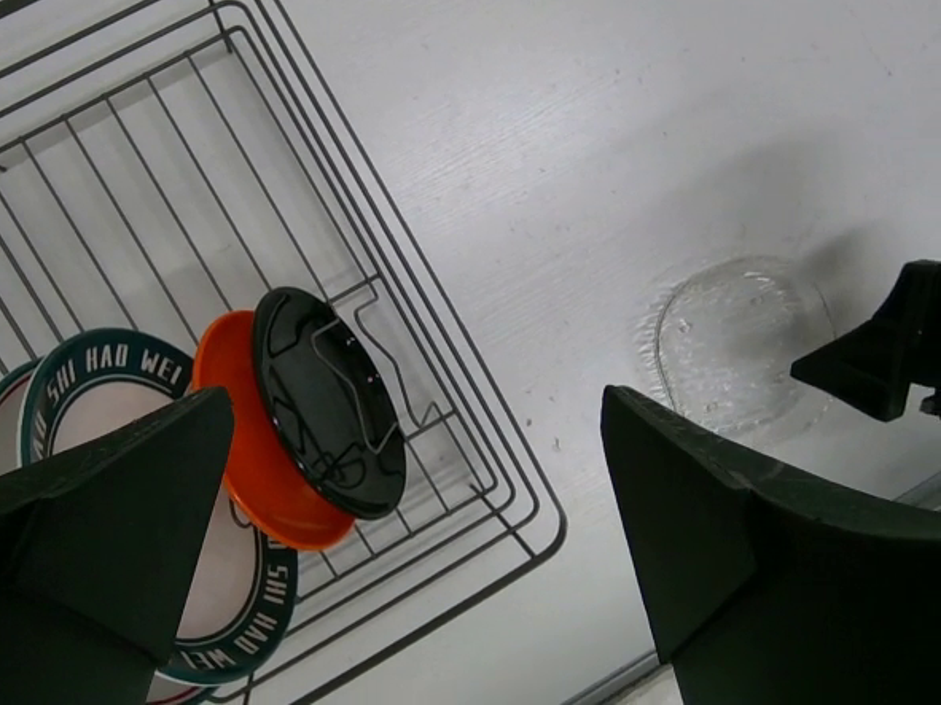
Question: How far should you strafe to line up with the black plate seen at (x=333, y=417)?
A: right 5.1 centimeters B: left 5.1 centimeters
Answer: B: left 5.1 centimeters

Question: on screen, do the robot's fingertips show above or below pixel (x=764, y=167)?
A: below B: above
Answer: A: below

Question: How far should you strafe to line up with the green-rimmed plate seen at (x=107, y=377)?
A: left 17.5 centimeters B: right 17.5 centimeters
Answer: A: left 17.5 centimeters

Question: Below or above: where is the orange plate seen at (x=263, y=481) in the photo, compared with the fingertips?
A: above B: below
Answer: B: below

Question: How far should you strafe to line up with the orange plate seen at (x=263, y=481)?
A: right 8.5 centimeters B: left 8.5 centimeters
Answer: B: left 8.5 centimeters

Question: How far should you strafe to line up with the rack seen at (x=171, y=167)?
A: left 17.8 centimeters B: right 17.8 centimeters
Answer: A: left 17.8 centimeters

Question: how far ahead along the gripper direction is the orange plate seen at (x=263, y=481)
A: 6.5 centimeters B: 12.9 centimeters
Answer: A: 6.5 centimeters

